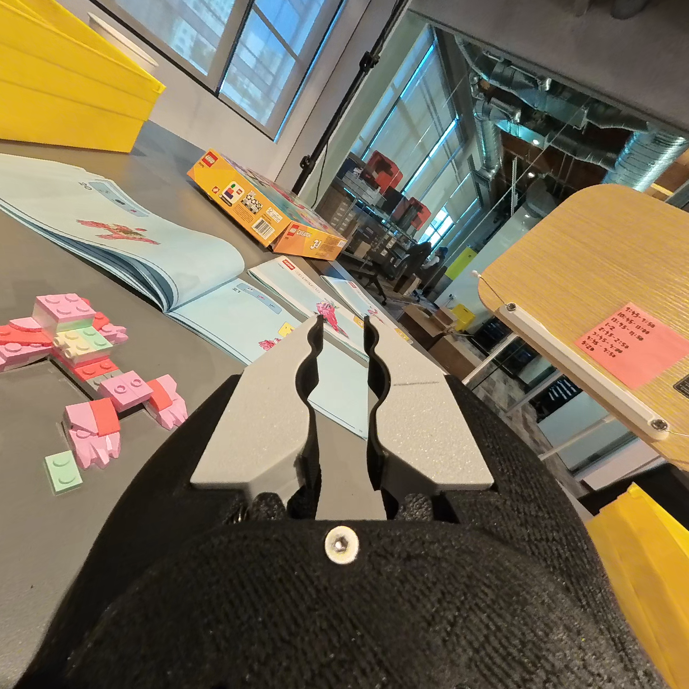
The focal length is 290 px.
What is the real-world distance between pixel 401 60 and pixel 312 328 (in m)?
4.080

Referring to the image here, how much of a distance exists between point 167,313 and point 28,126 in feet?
0.783

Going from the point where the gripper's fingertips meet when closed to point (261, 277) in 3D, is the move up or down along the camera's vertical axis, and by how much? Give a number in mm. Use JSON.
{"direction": "up", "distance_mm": 71}

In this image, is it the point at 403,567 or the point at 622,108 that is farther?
the point at 622,108

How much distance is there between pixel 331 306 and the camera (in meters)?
0.459

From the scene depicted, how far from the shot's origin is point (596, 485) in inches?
126.95

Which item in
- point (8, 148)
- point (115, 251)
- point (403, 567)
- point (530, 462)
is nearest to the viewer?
point (403, 567)

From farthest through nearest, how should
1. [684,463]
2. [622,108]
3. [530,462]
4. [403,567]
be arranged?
[622,108] → [684,463] → [530,462] → [403,567]

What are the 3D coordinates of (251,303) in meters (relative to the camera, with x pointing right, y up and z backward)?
(-0.100, 0.044, -0.308)

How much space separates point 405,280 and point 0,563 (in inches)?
152.66

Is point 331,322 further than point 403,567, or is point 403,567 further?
point 331,322

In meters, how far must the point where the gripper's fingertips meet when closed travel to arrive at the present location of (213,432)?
0.092

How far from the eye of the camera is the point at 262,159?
3.158m

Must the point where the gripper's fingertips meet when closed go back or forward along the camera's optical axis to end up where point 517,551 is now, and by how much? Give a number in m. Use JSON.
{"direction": "back", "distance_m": 0.101}

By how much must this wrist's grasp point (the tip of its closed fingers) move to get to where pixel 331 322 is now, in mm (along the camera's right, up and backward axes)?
(-18, 18, -255)

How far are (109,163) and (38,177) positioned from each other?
0.136 metres

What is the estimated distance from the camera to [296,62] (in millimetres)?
2805

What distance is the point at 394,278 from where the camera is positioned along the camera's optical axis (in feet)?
12.367

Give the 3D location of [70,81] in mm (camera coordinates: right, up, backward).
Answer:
(-257, 247, -272)

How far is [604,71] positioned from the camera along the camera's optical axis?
2.048m

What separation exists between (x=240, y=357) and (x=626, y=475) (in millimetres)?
4446

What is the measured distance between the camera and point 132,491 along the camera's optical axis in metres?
0.063

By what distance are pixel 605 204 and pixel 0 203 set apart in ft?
2.066

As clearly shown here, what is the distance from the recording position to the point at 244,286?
0.325m

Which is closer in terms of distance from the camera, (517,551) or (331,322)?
(517,551)

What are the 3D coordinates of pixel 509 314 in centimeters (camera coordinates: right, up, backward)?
(22.3, 4.1, -39.1)

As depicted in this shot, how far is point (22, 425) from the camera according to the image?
0.122 m
